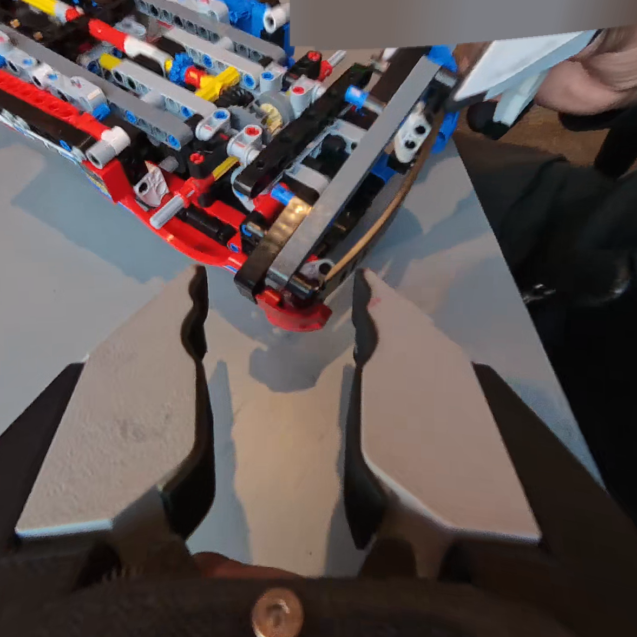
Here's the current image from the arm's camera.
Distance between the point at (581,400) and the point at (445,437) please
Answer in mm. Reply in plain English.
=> approx 182 mm
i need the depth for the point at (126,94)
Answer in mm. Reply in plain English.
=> The depth is 171 mm.
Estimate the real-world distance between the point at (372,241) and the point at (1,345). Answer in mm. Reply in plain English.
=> That's roughly 172 mm.
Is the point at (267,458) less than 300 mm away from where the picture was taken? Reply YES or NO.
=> YES
